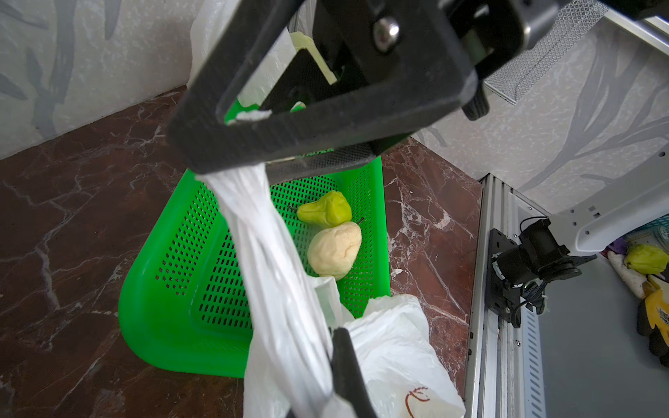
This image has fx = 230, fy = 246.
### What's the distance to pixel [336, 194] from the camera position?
Maybe 15.0 inches.

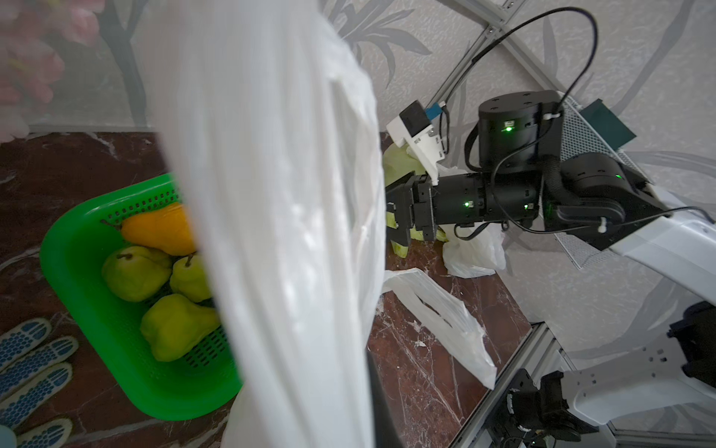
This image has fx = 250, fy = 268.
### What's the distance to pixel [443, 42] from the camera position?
Maybe 27.3 inches.

